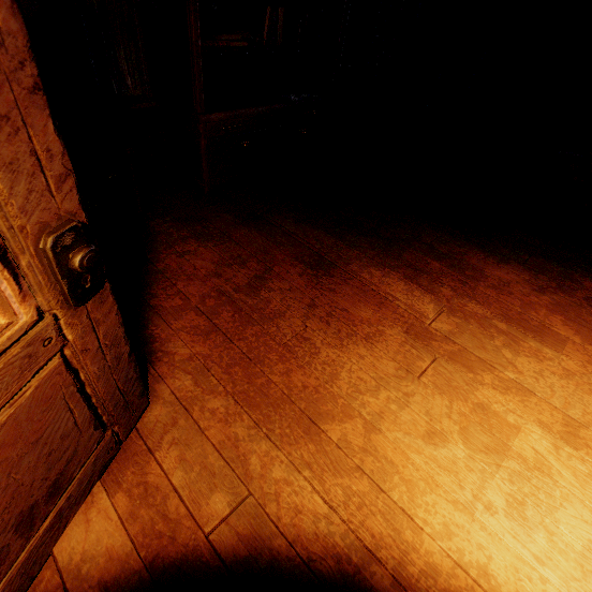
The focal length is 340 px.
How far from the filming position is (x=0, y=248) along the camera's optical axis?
0.83 metres

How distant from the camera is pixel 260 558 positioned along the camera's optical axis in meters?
1.45

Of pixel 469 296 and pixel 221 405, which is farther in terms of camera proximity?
pixel 469 296

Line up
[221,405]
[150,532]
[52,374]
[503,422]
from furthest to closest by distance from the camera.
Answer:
[503,422]
[221,405]
[150,532]
[52,374]

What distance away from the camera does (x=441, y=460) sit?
1863 millimetres

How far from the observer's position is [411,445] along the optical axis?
1.90 m

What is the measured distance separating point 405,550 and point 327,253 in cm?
218

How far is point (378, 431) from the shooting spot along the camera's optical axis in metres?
1.94

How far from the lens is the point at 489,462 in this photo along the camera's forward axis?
6.19 ft

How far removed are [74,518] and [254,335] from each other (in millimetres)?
1313

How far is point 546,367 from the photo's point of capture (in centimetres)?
244

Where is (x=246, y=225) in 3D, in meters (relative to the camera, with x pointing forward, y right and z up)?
(3.34, -0.50, 0.69)

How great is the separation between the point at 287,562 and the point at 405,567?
507 mm

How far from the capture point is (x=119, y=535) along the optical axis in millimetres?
1434

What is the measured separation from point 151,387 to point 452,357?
196cm

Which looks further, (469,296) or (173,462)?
(469,296)

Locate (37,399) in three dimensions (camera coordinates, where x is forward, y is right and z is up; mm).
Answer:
(1081, -842, -335)

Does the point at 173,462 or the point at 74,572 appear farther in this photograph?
the point at 173,462

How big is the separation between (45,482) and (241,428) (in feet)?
2.90

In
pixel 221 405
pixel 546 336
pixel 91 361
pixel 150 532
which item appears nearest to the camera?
pixel 91 361

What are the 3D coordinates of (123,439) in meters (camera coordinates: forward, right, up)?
(1.70, -0.87, -0.72)

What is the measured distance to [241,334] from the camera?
2332mm

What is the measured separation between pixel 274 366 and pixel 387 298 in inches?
45.0
